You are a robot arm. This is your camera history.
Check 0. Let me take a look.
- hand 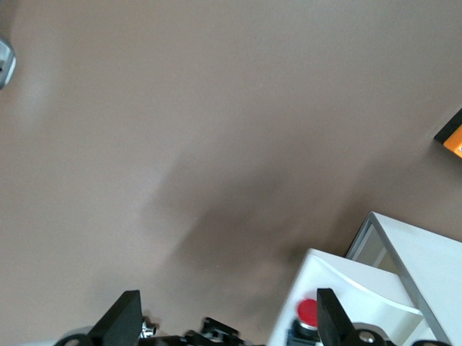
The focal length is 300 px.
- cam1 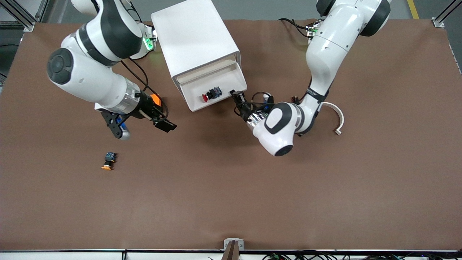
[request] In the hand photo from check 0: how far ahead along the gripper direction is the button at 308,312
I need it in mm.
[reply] approximately 194 millimeters
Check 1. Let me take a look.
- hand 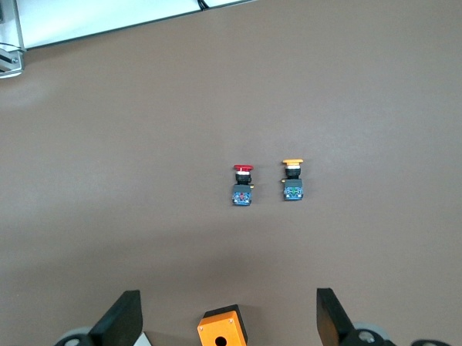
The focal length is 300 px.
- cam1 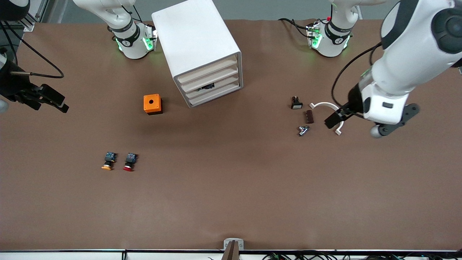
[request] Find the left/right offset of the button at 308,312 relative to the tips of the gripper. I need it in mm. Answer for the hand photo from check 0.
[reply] 87 millimeters right
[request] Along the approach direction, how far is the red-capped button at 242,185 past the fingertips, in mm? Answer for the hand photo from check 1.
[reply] approximately 413 millimeters
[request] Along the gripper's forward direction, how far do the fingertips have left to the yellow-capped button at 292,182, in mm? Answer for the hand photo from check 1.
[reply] approximately 403 millimeters
